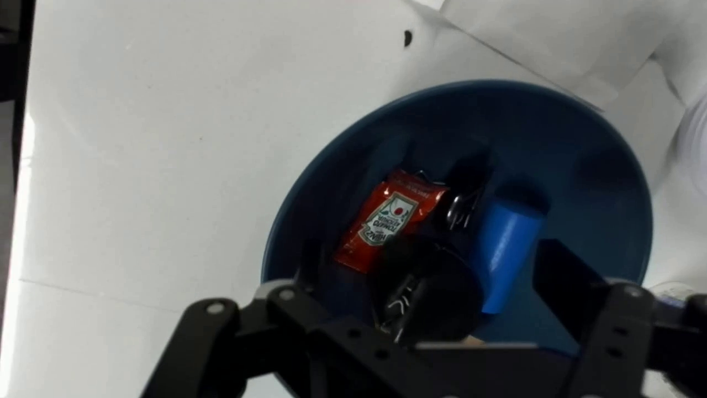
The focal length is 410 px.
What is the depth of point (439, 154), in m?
0.213
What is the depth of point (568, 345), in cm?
21.7
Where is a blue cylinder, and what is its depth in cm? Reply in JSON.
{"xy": [505, 249], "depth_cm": 20.9}
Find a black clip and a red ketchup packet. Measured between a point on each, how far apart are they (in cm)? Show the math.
Black clip: pixel (461, 209), depth: about 21.1 cm
Red ketchup packet: pixel (386, 220), depth: about 21.1 cm
Offset across the image: about 3.9 cm
Depth offset = 21.1 - 21.1 = 0.0 cm
Total distance = sqrt(offset across the image^2 + depth offset^2) = sqrt(3.9^2 + 0.0^2) = 3.9 cm
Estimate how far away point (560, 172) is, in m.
0.201
